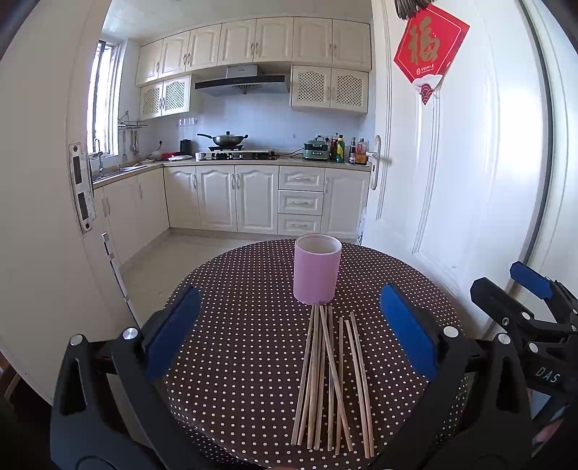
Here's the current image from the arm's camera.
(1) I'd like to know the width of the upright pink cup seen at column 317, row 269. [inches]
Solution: 3.0 in
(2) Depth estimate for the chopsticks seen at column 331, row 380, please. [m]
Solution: 0.224 m
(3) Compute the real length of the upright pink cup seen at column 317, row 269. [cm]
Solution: 12.8 cm
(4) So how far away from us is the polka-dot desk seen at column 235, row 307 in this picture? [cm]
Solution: 37.2 cm
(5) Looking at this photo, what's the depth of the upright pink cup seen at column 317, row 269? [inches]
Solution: 13.6 in
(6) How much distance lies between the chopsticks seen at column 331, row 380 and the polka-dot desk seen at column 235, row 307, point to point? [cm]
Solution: 21.4 cm
